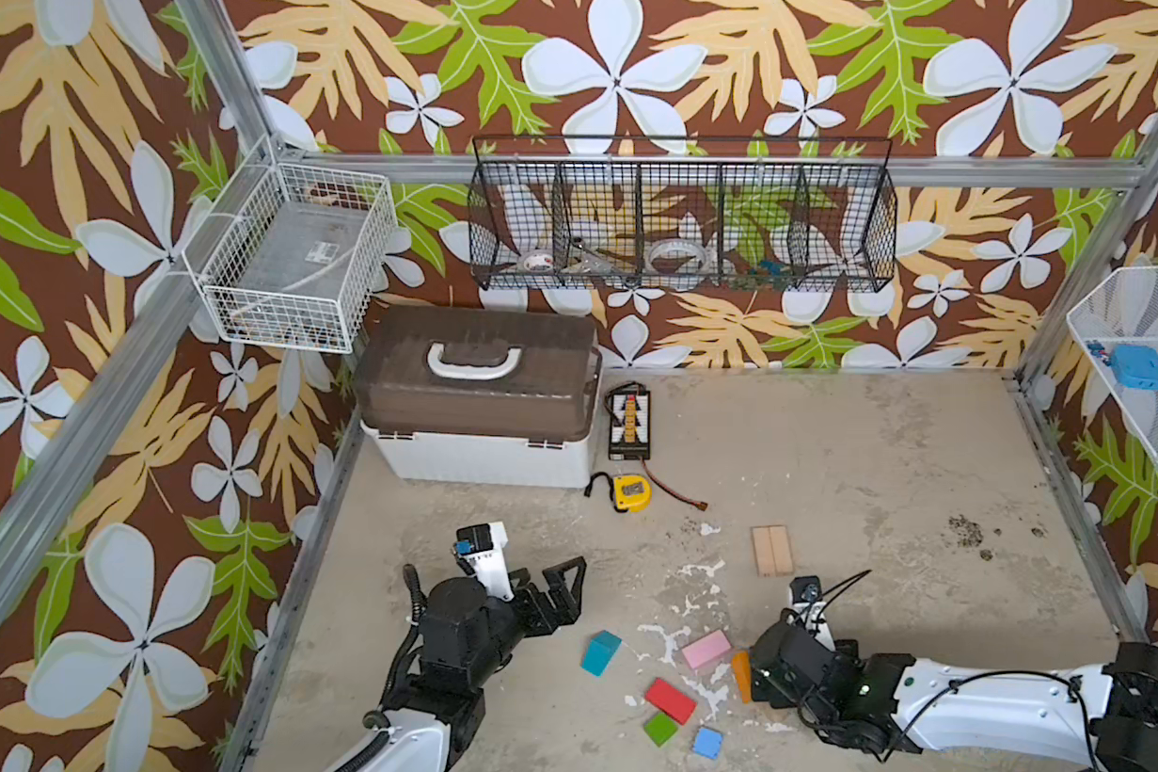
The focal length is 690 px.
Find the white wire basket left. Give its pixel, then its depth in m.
(293, 256), 0.869 m
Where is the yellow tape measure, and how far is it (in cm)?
(632, 493), 104.4 cm
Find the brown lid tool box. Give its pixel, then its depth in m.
(445, 394), 0.916 m
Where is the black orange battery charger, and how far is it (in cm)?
(628, 411), 115.1 cm
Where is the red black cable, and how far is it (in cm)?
(703, 506), 105.5 cm
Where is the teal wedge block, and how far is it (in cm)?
(597, 651), 88.9 cm
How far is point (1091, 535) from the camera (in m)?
1.082
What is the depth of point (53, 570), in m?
0.609
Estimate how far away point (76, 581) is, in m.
0.634
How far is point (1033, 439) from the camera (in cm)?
117.1
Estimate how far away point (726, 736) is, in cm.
83.9
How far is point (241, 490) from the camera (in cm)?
89.6
